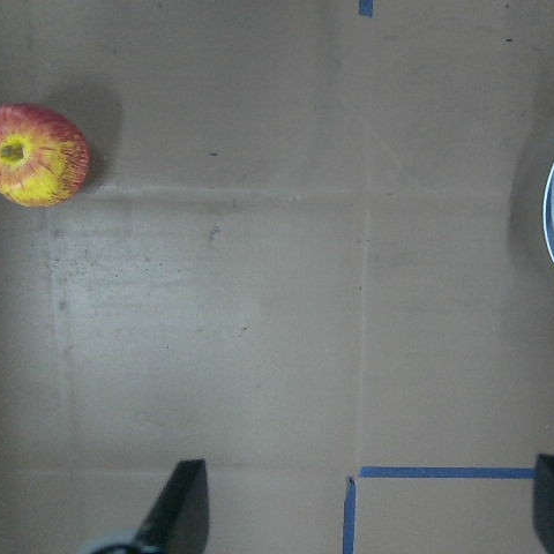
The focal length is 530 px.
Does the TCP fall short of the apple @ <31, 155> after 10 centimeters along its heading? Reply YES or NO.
YES.
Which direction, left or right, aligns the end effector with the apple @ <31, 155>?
left
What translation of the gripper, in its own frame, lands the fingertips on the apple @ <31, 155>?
Left 21.0 centimeters, then up 12.1 centimeters, then forward 20.6 centimeters.
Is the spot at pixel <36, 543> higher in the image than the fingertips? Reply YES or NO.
NO.
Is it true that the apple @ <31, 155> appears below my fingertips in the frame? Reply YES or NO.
NO.
